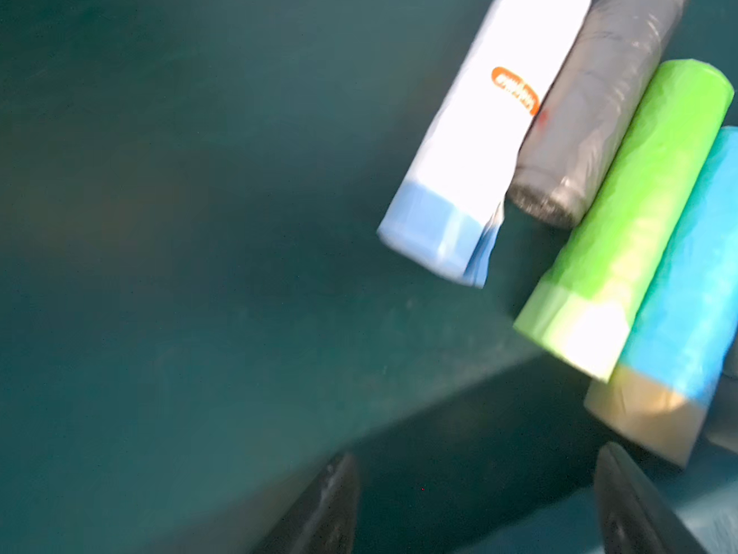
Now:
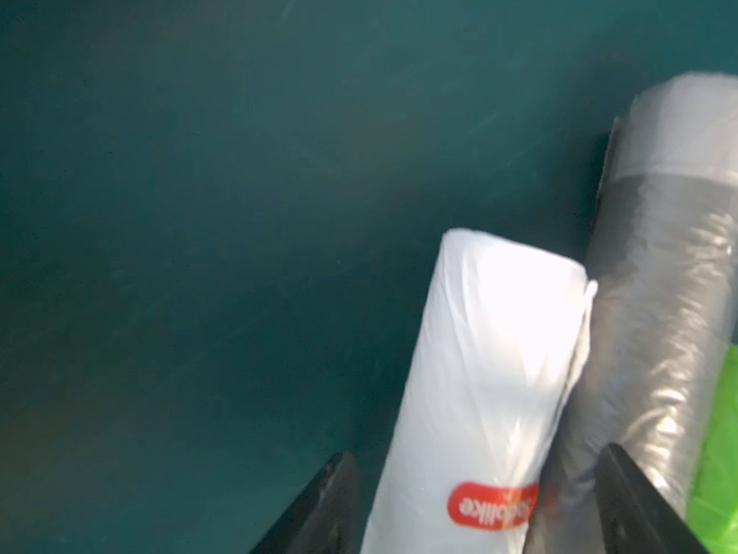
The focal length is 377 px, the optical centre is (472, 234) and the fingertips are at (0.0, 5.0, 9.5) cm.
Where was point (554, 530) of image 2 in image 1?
[542, 134]
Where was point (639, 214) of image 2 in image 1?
out of view
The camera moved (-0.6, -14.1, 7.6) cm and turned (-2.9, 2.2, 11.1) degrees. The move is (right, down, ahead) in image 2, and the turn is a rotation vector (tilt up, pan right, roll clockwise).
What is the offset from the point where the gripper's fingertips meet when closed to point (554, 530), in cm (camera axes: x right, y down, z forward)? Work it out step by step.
In image 1: (542, 134)
Lens distortion: small
Without the rotation = (542, 134) rotated by (2.9, -2.2, -11.1) degrees = (506, 104)
Shift in y = 104 − 530 = -426 px
Pixels from centre = 104 − 234 = -130 px
Depth = (focal length × move down − pixels from centre × move ahead) / shift = (377 × (-14.1) − (-130) × 7.6) / (-426) = (-5315.7 − (-988)) / (-426) = -4327.7 / (-426) = 10.2 cm
Right of the camera ≈ 2.2 cm
Down from the camera ≈ 7.5 cm
From the fingertips = (right, down, depth) − fingertips = (2.2, 7.5, 10.2) − (0.0, 5.0, 9.5) = (2.2, 2.5, 0.7) cm
Is that point where the fingertips would close? no
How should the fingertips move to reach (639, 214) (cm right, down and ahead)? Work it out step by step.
In image 1: out of view, so can't triangulate
Estimated depth ≈ 10.9 cm
Right of the camera = (x − centre x) × depth / focal length = (639 − 472) × 10.9 / 377 = 4.8 cm
Down from the camera = (y − centre y) × depth / focal length = (214 − 234) × 10.9 / 377 = -0.6 cm
From the fingertips = (right, down, depth) − fingertips = (4.8, -0.6, 10.9) − (0.0, 5.0, 9.5) = (4.8, -5.6, 1.4) cm
Is that point where the fingertips would close? no
